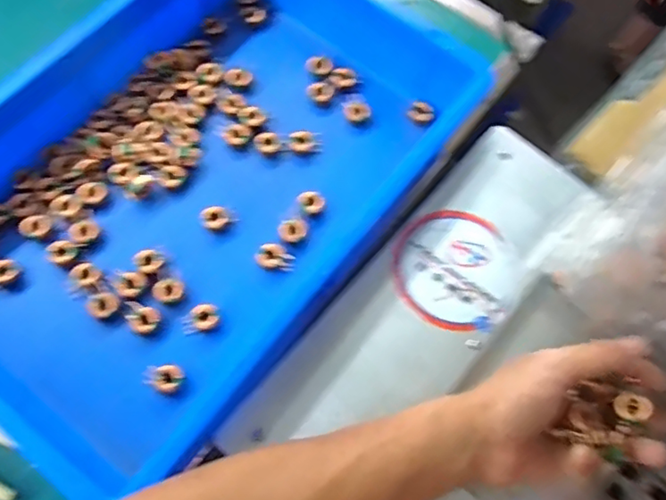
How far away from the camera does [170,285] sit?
0.464m

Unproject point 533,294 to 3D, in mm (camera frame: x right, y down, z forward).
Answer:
(155, 34, 457)

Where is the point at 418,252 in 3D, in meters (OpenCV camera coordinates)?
(0.066, 0.002, 0.460)

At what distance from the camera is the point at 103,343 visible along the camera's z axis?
450 mm

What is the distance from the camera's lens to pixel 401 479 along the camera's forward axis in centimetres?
35.4

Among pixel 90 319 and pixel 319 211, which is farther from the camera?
pixel 319 211

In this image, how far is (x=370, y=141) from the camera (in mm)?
534

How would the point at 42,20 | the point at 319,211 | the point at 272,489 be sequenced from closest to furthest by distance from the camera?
the point at 272,489
the point at 319,211
the point at 42,20

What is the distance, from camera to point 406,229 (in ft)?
1.544

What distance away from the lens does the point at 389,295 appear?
0.449 meters

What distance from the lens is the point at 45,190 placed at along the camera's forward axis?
1.584ft

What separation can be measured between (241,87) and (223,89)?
0.017m

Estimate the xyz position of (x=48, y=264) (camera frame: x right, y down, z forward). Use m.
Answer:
(-0.223, 0.012, 0.463)

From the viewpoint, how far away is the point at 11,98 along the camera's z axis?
44.8 centimetres

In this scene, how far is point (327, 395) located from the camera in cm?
41.6

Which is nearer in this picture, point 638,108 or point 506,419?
point 506,419

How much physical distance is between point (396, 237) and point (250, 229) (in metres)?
0.123

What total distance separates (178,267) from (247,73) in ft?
0.636

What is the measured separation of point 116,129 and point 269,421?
11.07 inches

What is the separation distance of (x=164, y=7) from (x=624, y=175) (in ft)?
1.369

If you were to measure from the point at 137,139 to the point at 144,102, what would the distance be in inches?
1.51

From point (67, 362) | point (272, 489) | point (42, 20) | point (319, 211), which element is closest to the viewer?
point (272, 489)

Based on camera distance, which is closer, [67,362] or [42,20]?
[67,362]
